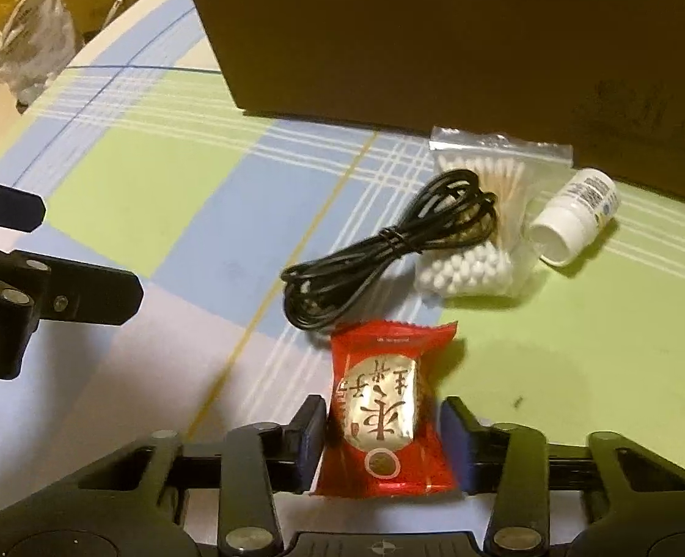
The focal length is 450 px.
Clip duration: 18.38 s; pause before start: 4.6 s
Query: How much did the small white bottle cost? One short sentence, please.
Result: I can't tell its price from the photo.
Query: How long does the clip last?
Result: 18.38 seconds
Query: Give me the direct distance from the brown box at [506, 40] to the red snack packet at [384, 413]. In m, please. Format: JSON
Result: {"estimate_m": 0.166}
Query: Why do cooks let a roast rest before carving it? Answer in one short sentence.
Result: Resting helps the meat hold on to its juices when it is cut.
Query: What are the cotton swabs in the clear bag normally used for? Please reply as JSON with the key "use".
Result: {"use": "cleaning small areas or applying ointment and makeup"}
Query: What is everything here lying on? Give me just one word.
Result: Tablecloth
